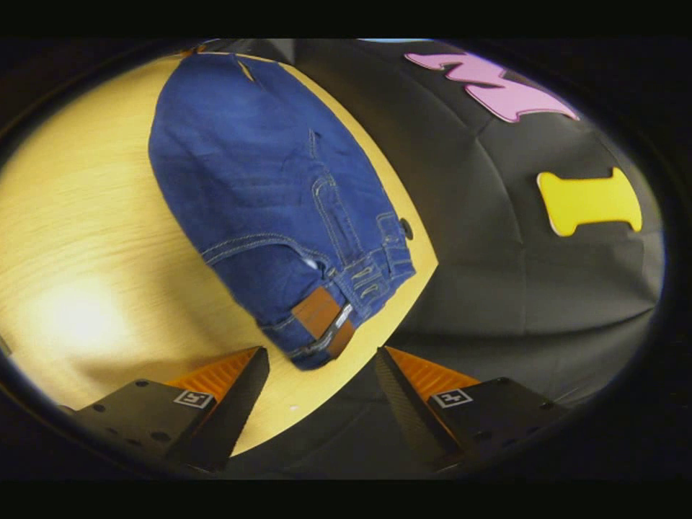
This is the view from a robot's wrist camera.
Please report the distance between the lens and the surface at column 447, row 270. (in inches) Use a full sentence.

Along the camera's viewing axis, the surface at column 447, row 270 is 21.5 inches out.

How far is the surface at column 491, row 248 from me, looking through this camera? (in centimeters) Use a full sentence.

The surface at column 491, row 248 is at a depth of 43.8 centimeters.

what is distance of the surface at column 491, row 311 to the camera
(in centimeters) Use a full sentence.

The distance from the camera to the surface at column 491, row 311 is 47.0 centimeters.

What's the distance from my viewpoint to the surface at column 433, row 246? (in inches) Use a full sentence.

The distance between the lens and the surface at column 433, row 246 is 22.4 inches.

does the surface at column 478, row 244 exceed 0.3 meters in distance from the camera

yes

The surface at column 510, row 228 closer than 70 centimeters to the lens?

yes

